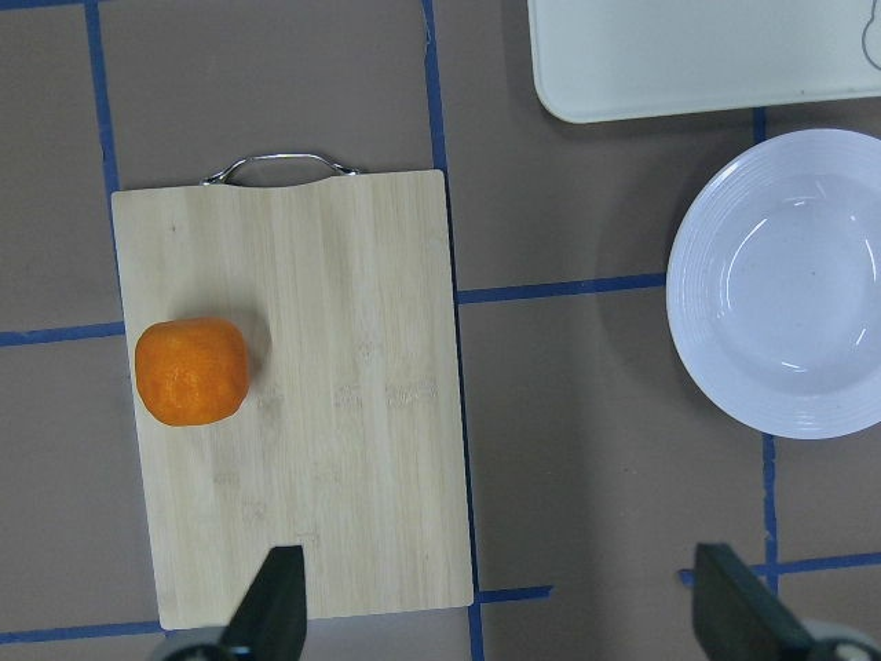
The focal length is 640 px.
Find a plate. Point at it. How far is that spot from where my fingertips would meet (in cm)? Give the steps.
Where the fingertips would meet: at (493, 561), depth: about 16.0 cm
Plate: at (775, 288), depth: about 48.6 cm
Ahead = object depth - fingertip depth = 48.6 - 16.0 = 32.6 cm
Right of the fingertips: about 24.0 cm
Down from the fingertips: about -9.1 cm
Total distance = sqrt(ahead^2 + right^2 + down^2) = sqrt(32.6^2 + 24.0^2 + (-9.1)^2) = 41.5 cm
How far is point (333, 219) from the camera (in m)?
0.465
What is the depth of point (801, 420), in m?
0.473
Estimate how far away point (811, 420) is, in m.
0.473
